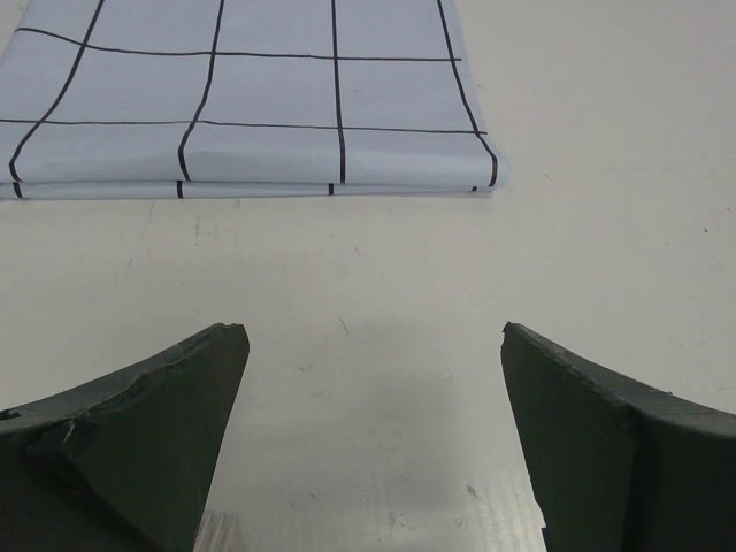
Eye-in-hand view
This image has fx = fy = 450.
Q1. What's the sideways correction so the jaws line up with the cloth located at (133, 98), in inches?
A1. Looks like 5.9 inches left.

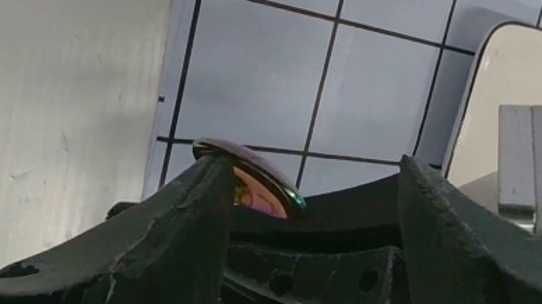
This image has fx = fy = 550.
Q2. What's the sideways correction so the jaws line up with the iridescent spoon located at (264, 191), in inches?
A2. Looks like 0.6 inches left.

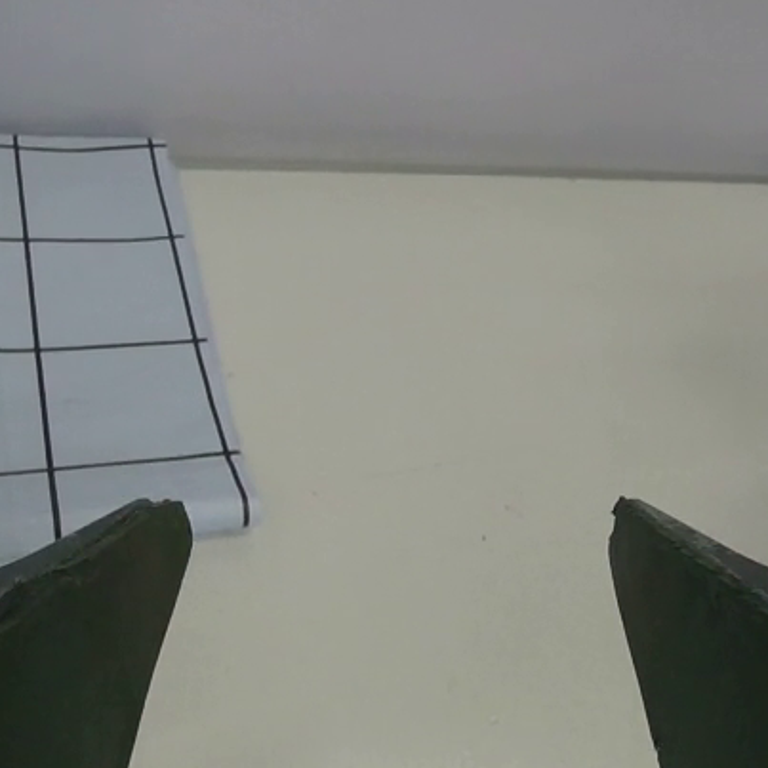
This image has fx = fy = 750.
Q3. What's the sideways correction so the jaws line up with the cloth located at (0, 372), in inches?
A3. Looks like 7.9 inches left.

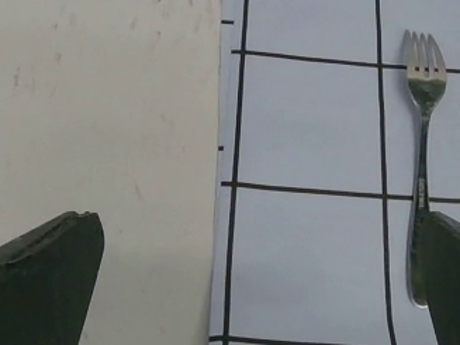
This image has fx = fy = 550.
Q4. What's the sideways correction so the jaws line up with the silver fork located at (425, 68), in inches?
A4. Looks like 3.8 inches right.

